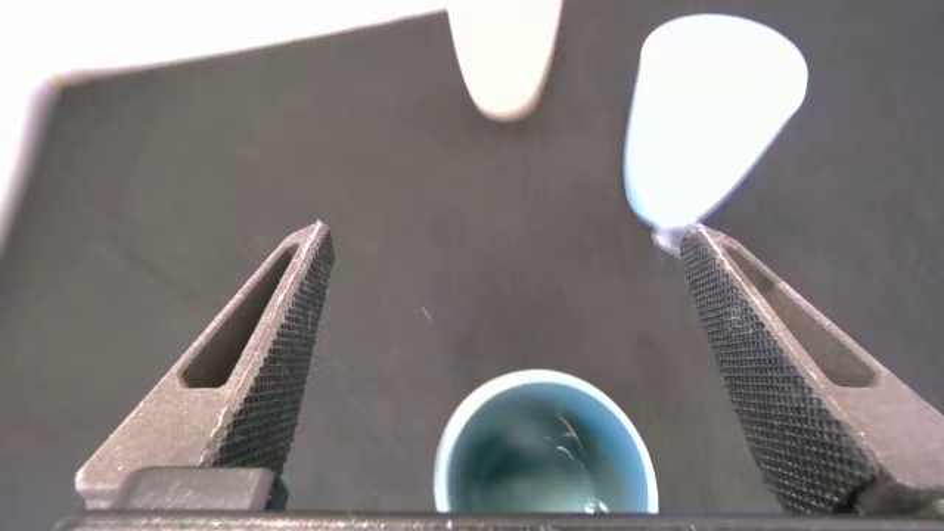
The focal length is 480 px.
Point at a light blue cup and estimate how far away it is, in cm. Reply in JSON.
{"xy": [542, 452], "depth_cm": 24.3}
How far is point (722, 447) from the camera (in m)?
0.241
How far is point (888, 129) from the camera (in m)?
0.343
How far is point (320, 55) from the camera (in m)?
0.449
